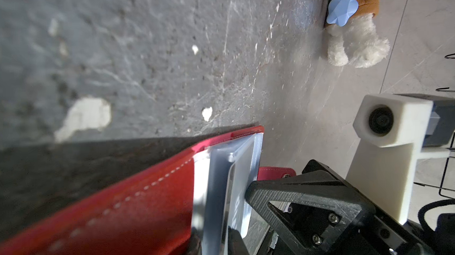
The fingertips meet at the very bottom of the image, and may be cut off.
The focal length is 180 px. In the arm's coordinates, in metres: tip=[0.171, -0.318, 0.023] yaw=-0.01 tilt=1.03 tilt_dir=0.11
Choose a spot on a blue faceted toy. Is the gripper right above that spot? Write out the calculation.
Blue faceted toy: pixel (342, 6)
Going straight down, the gripper lands at: (212, 244)
Offset right in the picture ~ 0.389 m
Offset up in the picture ~ 0.184 m
Picture right, in the arm's axes = (cos(yaw), sin(yaw)) = (cos(-0.01), sin(-0.01)) = (1.000, -0.010)
Picture up, in the arm's axes = (-sin(yaw), cos(yaw)) = (0.010, 1.000)
Move = offset right * picture right + offset up * picture up = 0.389 * (1.000, -0.010) + 0.184 * (0.010, 1.000) = (0.391, 0.180) m
Goal = tip + move = (0.171, -0.318) + (0.391, 0.180) = (0.562, -0.138) m
Length of the move = sqrt(0.391**2 + 0.180**2) = 0.430 m
Lined up (within 0.02 m)? 0.430 >= 0.02, so no
